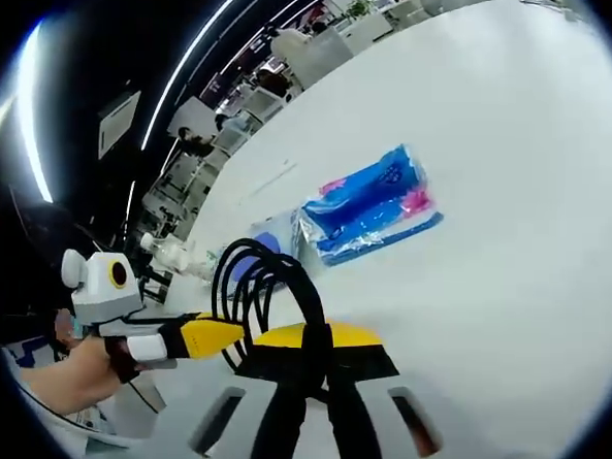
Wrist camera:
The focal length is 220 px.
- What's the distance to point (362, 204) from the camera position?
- Estimated at 0.208 meters.
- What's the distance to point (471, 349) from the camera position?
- Estimated at 0.092 meters.
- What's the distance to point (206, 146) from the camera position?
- Estimated at 3.157 meters.
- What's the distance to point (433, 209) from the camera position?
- Estimated at 0.160 meters.
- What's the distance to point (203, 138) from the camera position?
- Estimated at 3.060 meters.
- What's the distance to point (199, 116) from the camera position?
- Estimated at 4.442 meters.
